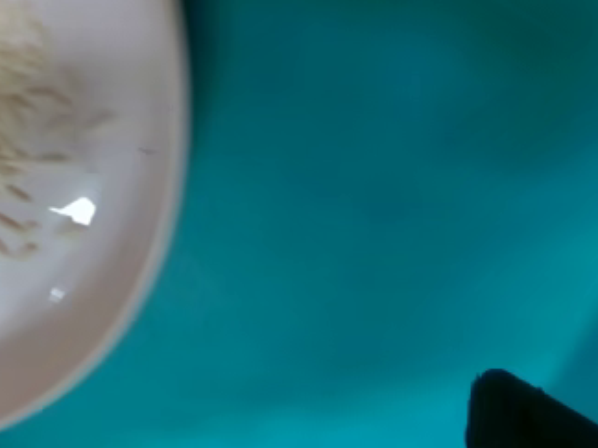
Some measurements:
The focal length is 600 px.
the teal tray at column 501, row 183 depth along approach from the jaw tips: 4.2 cm
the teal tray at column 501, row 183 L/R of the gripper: right
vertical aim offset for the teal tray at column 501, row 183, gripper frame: up by 1.7 cm
